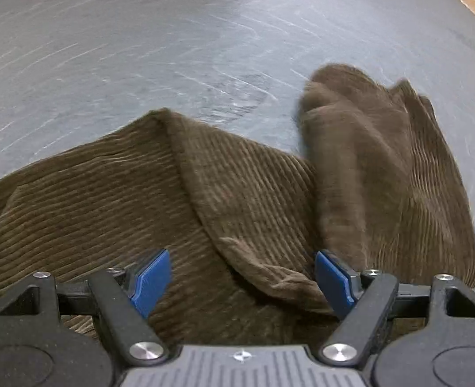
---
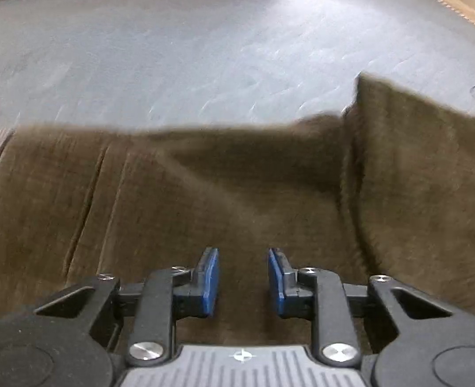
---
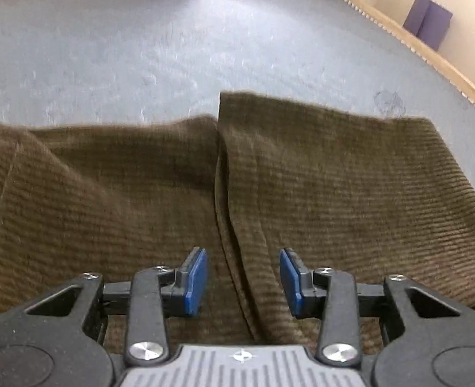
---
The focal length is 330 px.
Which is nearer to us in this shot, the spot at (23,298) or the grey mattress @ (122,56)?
the spot at (23,298)

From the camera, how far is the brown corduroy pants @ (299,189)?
approx. 265 millimeters

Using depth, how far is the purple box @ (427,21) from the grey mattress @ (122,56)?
approx. 1383 millimeters

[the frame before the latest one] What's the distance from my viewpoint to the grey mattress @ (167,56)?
approx. 405 millimeters

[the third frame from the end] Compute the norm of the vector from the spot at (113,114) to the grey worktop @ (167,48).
approx. 137 millimeters

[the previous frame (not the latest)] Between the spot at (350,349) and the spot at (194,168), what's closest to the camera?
the spot at (350,349)

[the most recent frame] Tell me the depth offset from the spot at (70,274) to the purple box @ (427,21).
approx. 963 millimeters

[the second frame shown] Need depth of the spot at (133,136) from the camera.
approx. 225 millimeters

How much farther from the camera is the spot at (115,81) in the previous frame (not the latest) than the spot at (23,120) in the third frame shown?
79 millimeters

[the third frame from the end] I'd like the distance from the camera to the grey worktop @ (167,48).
approx. 406 millimeters

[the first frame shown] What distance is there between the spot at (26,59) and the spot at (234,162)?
approx. 340 millimeters

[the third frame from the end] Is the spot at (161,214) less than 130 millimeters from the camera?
no

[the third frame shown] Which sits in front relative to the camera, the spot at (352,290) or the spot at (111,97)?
the spot at (352,290)

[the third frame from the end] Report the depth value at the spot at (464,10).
approx. 769 millimeters

